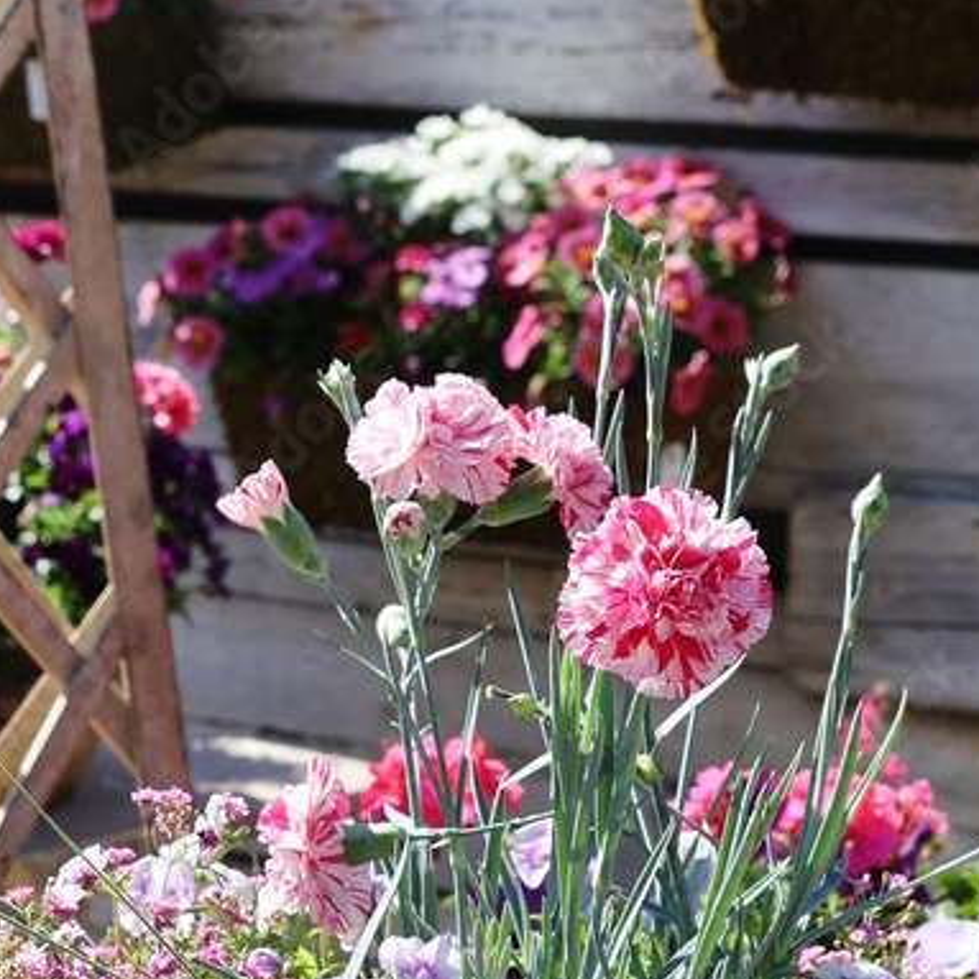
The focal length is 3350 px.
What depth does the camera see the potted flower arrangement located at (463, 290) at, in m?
About 2.43 m.
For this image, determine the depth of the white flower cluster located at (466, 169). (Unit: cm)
About 248 cm.
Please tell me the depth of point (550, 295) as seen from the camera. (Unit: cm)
About 241 cm.
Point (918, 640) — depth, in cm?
About 247 cm.
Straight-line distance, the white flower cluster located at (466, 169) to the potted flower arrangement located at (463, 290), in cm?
About 11 cm.
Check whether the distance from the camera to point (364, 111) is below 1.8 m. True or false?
False.
